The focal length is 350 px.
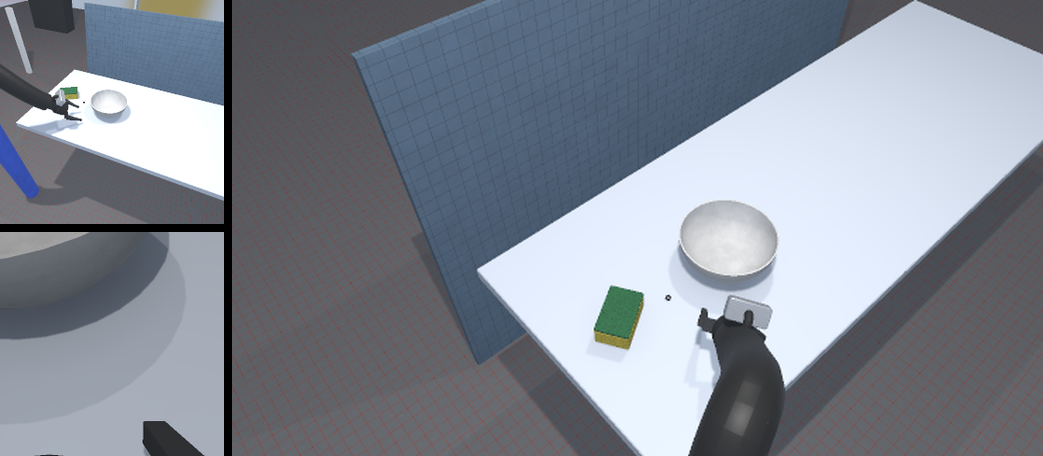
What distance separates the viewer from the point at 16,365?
189 mm

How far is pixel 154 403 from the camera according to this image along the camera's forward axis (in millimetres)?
171

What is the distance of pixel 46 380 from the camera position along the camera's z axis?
0.182 m

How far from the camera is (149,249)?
0.247 m

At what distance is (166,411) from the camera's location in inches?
6.64
